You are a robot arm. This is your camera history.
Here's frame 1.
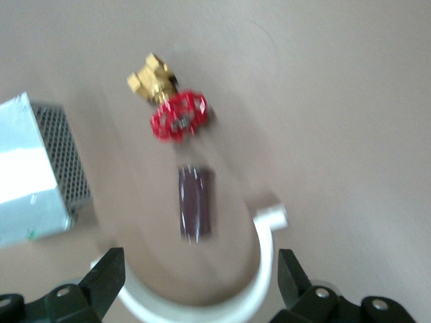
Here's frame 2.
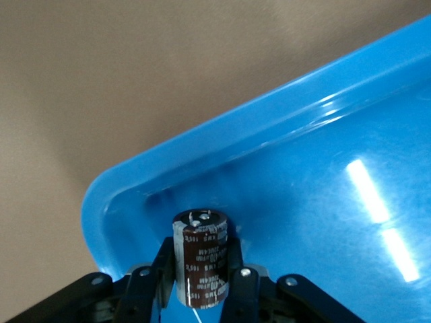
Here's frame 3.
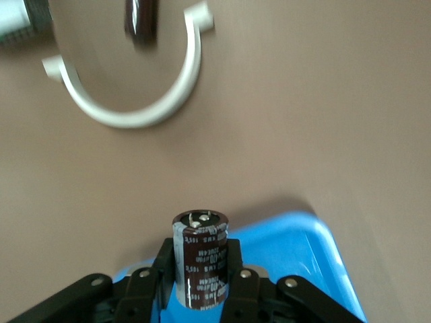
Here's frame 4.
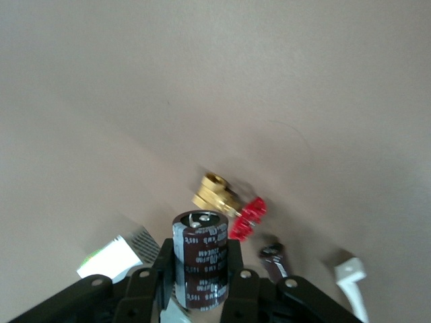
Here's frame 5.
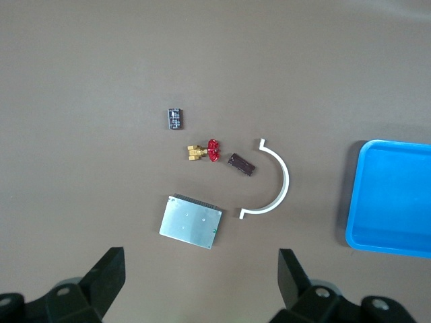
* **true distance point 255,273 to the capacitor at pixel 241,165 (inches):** 11
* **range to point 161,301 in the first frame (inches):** 11
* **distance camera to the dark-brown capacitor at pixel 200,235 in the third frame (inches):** 5
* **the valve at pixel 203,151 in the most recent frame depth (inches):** 24
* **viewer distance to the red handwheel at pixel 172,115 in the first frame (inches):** 8
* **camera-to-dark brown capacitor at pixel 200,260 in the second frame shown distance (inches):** 5
